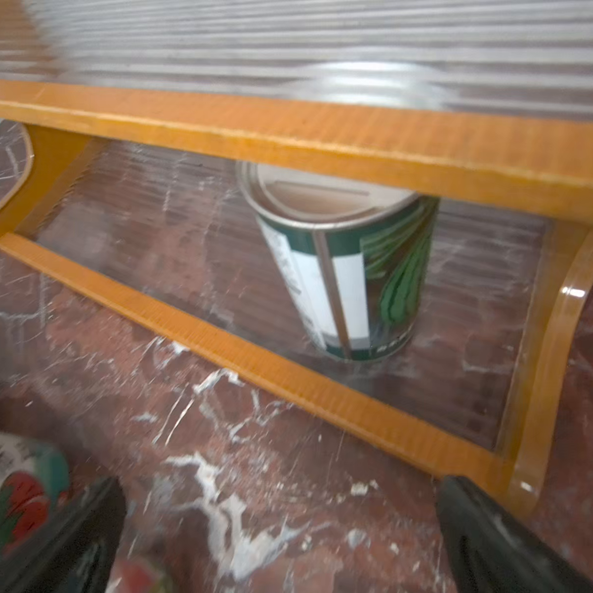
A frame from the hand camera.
What's the sideways correction so the jaws line up with the can near (347, 233)?
A: left 2.1 cm
B: right 2.1 cm
-> B: right 2.1 cm
Report the distance the can near (347, 233) lies ahead of the fingertips along the gripper's heading.
A: 6.4 cm
B: 4.1 cm
-> B: 4.1 cm
Vertical misalignment, gripper frame, to the can near (347, 233): how much and which way?
A: up 5.8 cm
B: down 5.8 cm
-> A: up 5.8 cm
